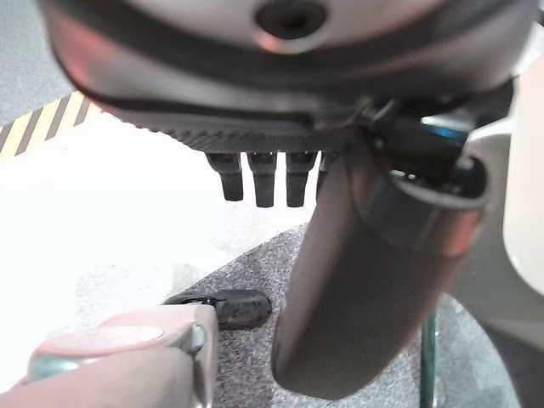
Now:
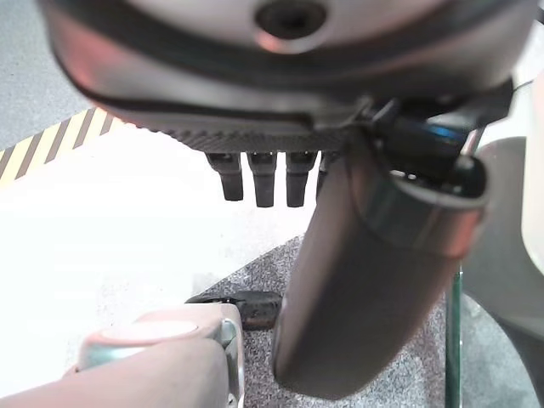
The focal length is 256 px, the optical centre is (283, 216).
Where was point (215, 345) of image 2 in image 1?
[178, 354]
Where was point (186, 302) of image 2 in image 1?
[164, 302]
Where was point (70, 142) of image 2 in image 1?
[43, 133]
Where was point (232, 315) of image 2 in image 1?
[206, 318]
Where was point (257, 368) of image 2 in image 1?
[240, 368]
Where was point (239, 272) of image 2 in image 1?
[221, 270]
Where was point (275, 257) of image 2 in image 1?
[259, 255]
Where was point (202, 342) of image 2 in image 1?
[163, 351]
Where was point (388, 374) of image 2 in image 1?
hidden
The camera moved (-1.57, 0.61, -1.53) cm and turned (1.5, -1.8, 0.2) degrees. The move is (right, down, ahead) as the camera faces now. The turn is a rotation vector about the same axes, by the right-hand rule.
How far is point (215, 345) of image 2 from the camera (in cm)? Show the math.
Same point in image 1: (178, 354)
Lens distortion: small
With the camera's turn undone = (178, 354) rotated by (-1.5, 1.8, -0.2) degrees = (186, 361)
Parallax in x = 186 - 215 = -29 px
Pixels from centre = 186 - 283 = -97 px
Depth = (focal length * move right - pixels from centre * move ahead) / parallax = (256 * (-1.57) - (-97) * (-1.53)) / (-29) = (-401.92 - 148.41) / (-29) = -550.33 / (-29) = 19.0 cm
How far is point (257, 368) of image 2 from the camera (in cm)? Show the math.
Same point in image 1: (240, 368)
Lens distortion: small
With the camera's turn undone = (240, 368) rotated by (-1.5, 1.8, -0.2) degrees = (248, 377)
Parallax in x = 248 - 257 = -9 px, too small to triangulate
Depth: about 46.6 cm
